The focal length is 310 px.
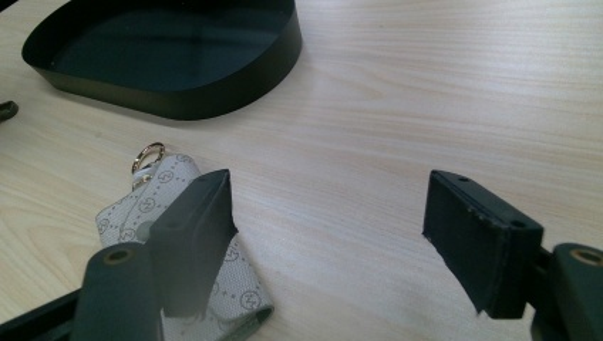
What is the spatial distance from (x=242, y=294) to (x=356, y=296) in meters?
0.052

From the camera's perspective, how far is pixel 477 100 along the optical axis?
7.49 inches

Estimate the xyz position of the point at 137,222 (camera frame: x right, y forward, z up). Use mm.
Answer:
(-83, 155, -26)

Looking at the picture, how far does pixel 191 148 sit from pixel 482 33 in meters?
0.224

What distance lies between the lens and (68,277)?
0.178 m

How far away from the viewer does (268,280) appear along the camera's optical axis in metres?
0.155

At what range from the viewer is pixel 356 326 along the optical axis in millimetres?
135

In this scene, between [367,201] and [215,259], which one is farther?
[367,201]

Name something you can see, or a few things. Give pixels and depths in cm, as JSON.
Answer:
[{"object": "pouch", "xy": [134, 219], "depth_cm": 15.7}]

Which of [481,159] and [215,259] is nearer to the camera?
[215,259]

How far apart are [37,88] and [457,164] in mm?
386

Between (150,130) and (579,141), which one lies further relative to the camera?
(150,130)

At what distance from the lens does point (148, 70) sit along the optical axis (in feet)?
0.928

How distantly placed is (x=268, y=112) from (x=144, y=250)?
16.8 cm

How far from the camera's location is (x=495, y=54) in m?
0.207

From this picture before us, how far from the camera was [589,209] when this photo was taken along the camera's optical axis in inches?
5.61

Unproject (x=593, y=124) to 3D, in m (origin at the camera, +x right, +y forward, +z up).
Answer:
(0.157, 0.165, 0.025)

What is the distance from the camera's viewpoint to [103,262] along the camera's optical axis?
6.1cm
